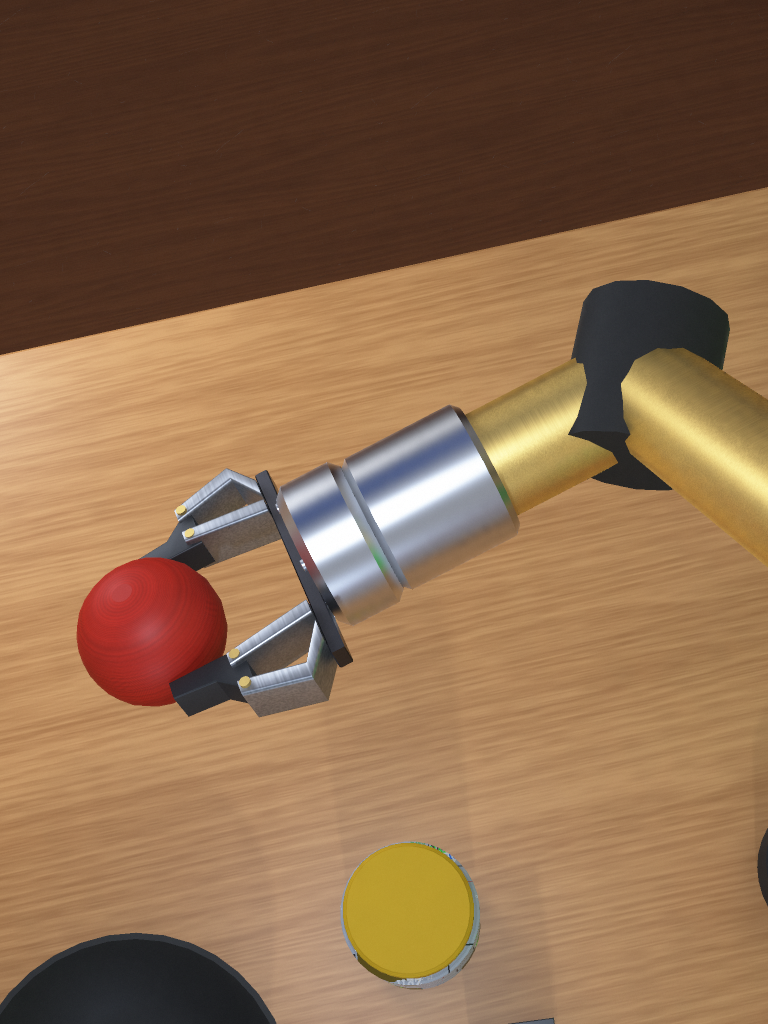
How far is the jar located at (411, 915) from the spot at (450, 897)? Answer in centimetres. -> 2.0 centimetres
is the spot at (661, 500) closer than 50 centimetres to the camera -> No
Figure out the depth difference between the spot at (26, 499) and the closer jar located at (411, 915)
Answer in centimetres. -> 17.9 centimetres
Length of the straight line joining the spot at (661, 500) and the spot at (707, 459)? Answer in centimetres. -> 33.8 centimetres
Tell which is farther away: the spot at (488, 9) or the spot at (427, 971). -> The spot at (488, 9)
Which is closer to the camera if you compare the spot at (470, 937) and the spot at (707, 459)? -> The spot at (707, 459)
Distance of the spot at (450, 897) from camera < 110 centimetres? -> Yes
